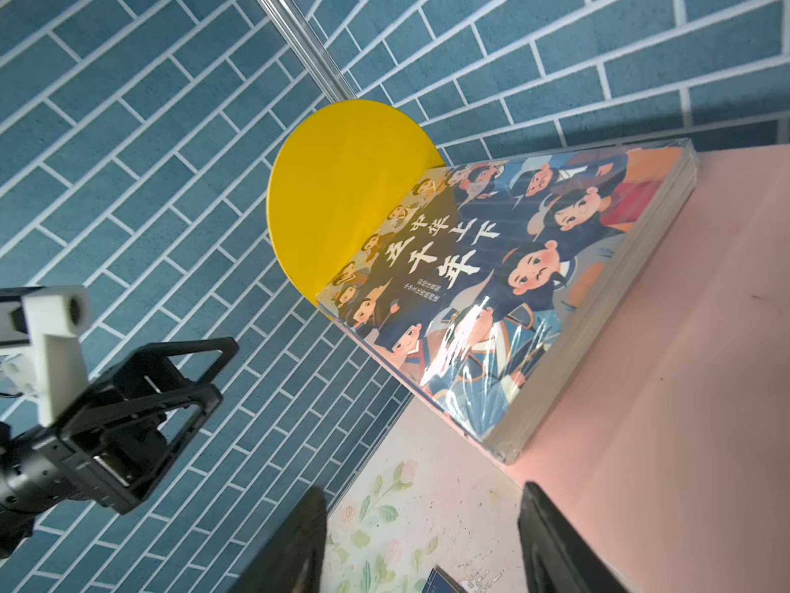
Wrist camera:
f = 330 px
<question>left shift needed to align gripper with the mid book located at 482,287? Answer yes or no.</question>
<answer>no</answer>
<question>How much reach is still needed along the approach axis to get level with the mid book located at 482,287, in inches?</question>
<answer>4.5 in</answer>
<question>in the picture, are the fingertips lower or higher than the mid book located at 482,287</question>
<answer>lower</answer>
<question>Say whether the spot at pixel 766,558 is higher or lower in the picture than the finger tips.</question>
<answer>lower</answer>
